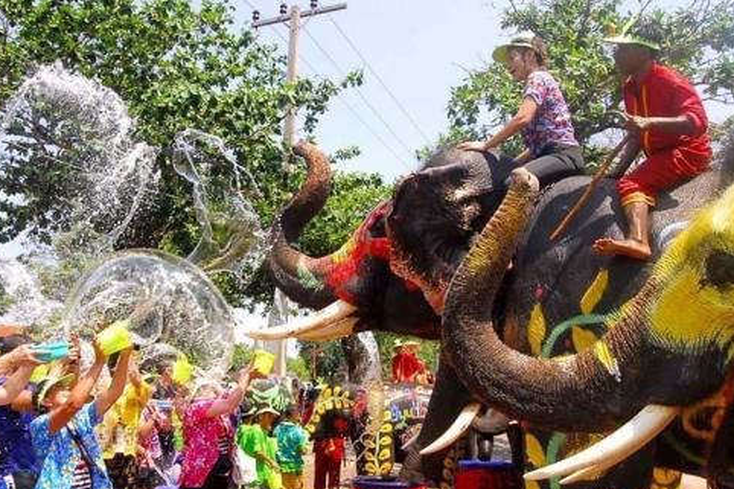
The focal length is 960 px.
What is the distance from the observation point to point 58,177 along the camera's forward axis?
12024mm

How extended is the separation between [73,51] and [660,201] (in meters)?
10.3

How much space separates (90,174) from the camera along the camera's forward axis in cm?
1190

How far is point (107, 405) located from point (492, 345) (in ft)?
9.74

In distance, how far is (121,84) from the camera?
1322 centimetres

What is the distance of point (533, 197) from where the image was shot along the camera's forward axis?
11.6 feet

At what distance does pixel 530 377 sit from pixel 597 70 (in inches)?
360

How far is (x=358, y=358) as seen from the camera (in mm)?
23896

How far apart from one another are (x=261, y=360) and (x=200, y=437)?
107 centimetres

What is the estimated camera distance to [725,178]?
3345 mm

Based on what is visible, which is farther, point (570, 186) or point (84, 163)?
point (84, 163)

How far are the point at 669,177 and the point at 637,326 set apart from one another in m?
1.34

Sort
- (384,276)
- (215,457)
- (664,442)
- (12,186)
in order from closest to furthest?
(664,442)
(384,276)
(215,457)
(12,186)

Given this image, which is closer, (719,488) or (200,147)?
(719,488)

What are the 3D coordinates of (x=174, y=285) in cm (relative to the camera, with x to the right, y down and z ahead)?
(-167, 36, 833)

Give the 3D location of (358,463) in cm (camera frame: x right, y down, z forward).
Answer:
(-10, 268, 1177)

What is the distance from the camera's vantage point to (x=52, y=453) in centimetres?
523

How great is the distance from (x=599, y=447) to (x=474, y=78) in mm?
10227

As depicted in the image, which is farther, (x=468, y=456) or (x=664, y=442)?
(x=468, y=456)

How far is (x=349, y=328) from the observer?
19.1 ft

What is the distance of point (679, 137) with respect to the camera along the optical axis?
4403 mm

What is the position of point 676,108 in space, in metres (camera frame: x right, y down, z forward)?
(1.42, -0.62, 4.45)

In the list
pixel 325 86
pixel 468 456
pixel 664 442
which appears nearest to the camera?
pixel 664 442
